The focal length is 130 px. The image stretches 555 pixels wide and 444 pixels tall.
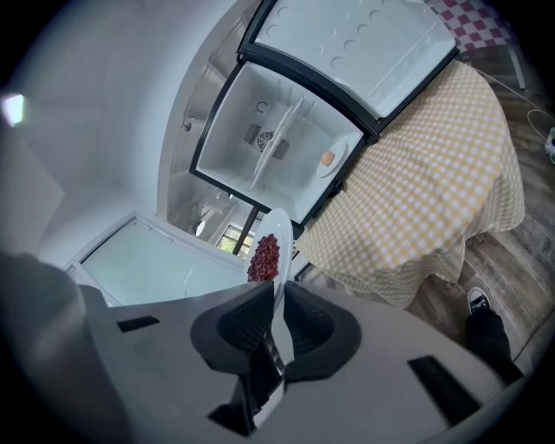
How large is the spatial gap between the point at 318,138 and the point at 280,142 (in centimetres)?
16.9

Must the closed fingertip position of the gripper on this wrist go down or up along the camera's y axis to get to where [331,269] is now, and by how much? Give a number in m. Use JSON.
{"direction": "down", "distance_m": 0.077}

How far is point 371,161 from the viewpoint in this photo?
1.071 feet

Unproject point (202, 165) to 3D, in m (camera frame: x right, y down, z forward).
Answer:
(-0.260, -0.185, 0.390)

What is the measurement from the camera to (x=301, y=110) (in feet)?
1.344

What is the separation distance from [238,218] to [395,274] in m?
4.862

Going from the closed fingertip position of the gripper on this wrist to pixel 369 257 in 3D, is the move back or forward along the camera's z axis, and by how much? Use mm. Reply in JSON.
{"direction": "forward", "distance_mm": 123}

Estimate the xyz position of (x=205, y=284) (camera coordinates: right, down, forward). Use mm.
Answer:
(-767, 677, 1190)

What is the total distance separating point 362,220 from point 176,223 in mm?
4356

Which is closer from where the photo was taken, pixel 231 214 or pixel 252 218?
pixel 252 218

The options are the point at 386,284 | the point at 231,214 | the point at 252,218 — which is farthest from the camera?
the point at 231,214

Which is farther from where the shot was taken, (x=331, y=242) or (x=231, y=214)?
(x=231, y=214)

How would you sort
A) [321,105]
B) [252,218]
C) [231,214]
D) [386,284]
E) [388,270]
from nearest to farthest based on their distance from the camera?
[388,270] → [386,284] → [321,105] → [252,218] → [231,214]

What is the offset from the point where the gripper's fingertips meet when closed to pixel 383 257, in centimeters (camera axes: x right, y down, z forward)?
(20.2, 1.9, 9.5)

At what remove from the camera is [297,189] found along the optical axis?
1.999 feet

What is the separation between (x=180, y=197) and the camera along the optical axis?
3234mm

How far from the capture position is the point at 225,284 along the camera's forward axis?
51.06 inches

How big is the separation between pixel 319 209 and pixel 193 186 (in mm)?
4210

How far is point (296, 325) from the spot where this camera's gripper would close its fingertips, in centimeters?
4.2

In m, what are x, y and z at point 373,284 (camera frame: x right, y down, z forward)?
(0.210, 0.146, 0.239)

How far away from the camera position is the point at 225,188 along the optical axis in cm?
42.0

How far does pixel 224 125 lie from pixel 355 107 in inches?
15.98

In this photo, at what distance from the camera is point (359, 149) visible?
0.356 m

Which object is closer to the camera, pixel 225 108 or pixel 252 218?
pixel 225 108

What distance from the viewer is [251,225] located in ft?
4.993

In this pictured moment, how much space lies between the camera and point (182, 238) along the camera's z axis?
1.362 metres

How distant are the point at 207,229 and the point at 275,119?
4.338m
